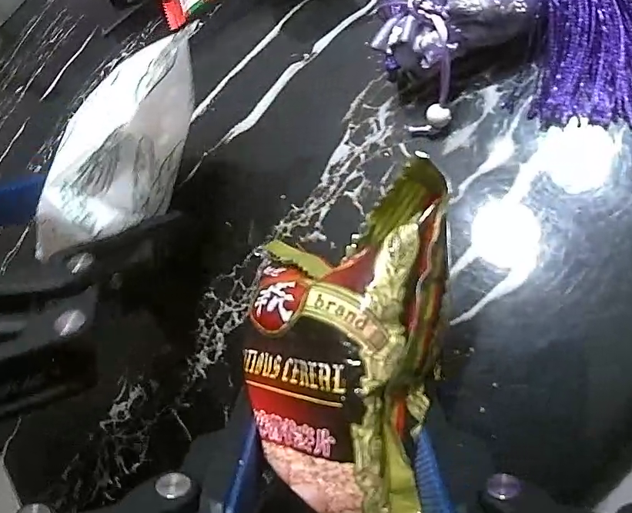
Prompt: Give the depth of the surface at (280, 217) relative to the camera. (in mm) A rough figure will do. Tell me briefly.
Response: 172 mm from the camera.

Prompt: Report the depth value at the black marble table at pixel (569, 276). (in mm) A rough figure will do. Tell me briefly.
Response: Depth: 127 mm.

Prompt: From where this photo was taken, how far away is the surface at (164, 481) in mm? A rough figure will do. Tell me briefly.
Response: 77 mm or so.

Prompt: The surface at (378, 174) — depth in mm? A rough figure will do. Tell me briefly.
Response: Its depth is about 161 mm.

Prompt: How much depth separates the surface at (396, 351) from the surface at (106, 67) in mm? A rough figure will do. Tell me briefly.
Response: The surface at (106, 67) sits 166 mm further back.

